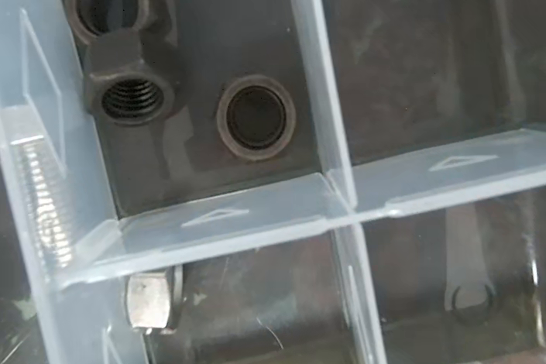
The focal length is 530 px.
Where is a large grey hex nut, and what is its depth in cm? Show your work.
Pixel: (133, 72)
Edges: (85, 80), (182, 72)
Apparent size = √((182 - 85)² + (80 - 72)²) = 97 px
Physical size ≈ 2.6 cm
Depth = focal length · physical size / apparent size = 530 · 2.6 / 97 = 14.2 cm
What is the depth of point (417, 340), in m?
0.17
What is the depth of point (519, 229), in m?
0.17
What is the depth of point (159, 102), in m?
0.15
